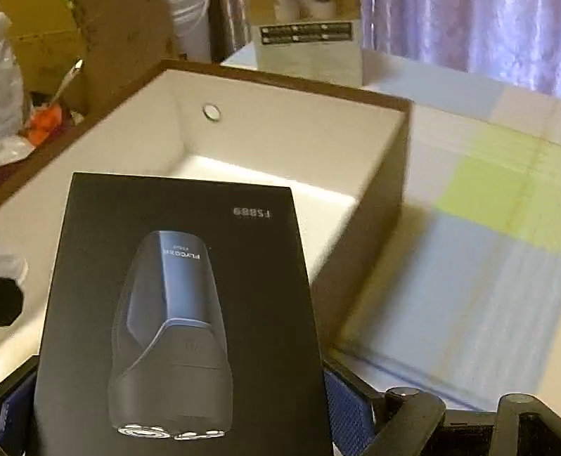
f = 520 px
Depth to the black shaver box at (181, 336), please. Roughly is fine. -> I'd estimate 12 cm.
Depth to the spot at pixel (88, 446), please. Roughly is fine. -> I'd estimate 10 cm.
Depth to the spot at pixel (321, 228), please. Roughly is fine. -> I'd estimate 47 cm.
